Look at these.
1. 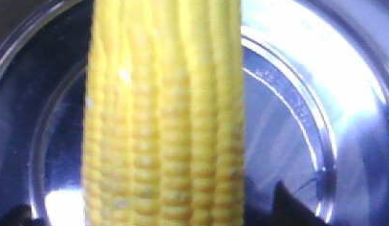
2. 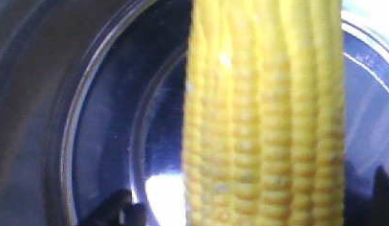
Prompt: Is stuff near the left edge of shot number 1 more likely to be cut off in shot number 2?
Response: No

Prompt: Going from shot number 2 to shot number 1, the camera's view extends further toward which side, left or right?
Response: Right

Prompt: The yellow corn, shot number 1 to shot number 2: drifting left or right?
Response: Right

